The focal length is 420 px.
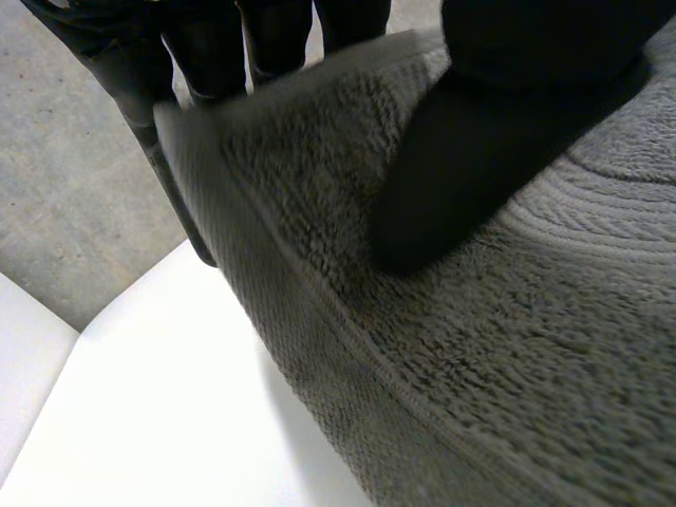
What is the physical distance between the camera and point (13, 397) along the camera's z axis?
35.5 cm

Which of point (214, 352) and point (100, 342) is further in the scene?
point (100, 342)

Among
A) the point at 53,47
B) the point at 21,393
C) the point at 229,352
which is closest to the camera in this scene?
the point at 229,352

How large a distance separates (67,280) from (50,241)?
51 millimetres

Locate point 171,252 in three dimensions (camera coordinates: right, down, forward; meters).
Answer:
(-0.215, -0.005, 0.532)

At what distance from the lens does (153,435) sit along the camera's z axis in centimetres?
22.7

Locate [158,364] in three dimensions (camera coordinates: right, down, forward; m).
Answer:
(-0.129, 0.077, 0.296)

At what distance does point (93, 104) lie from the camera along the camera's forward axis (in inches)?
18.36

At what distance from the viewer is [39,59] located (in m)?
0.440

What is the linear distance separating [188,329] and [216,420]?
0.120 meters

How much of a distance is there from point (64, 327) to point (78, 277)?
0.063 meters

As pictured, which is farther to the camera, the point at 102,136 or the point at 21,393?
the point at 102,136

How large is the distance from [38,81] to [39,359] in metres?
0.296

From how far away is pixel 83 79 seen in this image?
18.00 inches

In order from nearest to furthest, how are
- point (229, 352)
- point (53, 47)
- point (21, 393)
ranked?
point (229, 352)
point (21, 393)
point (53, 47)

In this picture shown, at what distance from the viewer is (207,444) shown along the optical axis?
198 mm

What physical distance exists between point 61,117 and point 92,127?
0.031 metres

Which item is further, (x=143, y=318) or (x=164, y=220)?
(x=164, y=220)

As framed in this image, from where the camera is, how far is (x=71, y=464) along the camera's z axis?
255mm

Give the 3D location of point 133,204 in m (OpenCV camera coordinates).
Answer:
(-0.253, -0.065, 0.508)

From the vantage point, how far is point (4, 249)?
0.475m

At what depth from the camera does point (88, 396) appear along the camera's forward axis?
0.326 m

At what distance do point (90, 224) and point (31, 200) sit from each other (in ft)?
0.210
